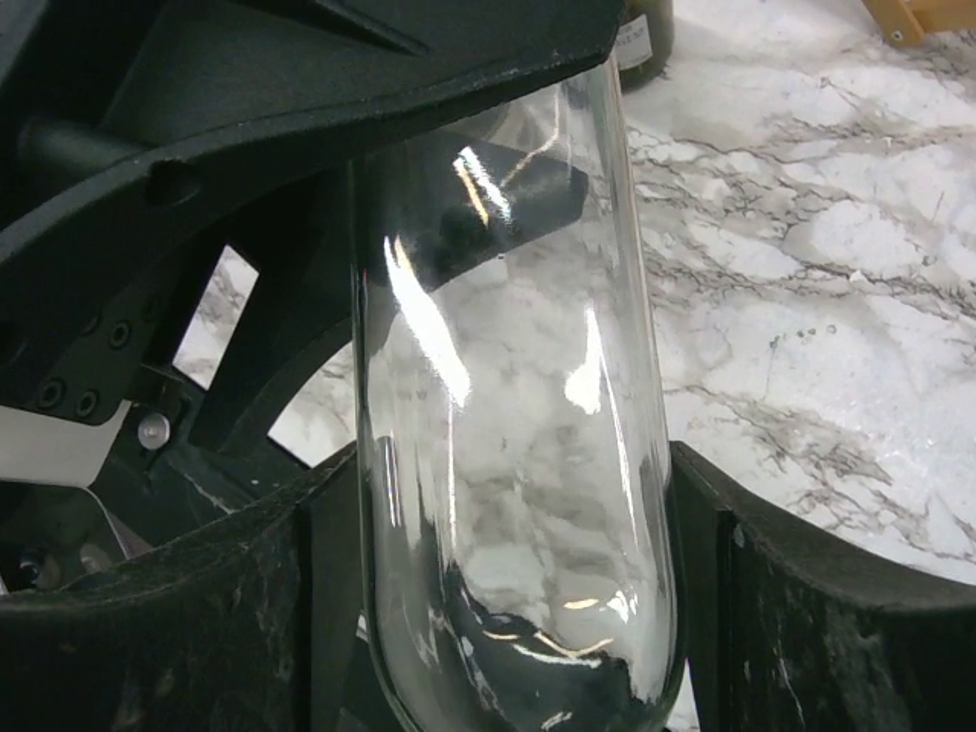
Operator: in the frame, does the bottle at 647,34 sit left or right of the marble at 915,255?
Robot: left
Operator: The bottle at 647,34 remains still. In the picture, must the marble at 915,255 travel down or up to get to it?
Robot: up
